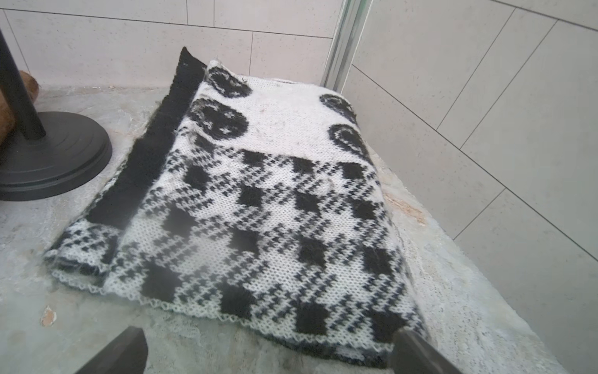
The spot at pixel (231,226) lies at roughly 19.7 cm from the camera.
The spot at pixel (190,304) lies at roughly 16.3 cm from the camera.
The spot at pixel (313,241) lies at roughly 20.7 cm from the camera.
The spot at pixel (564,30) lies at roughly 22.9 cm from the camera.
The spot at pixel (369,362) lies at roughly 17.5 cm from the camera.
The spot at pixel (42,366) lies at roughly 13.2 cm from the camera.
